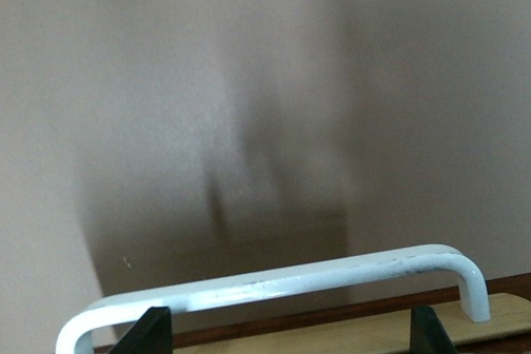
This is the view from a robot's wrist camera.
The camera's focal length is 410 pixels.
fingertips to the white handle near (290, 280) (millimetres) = 18
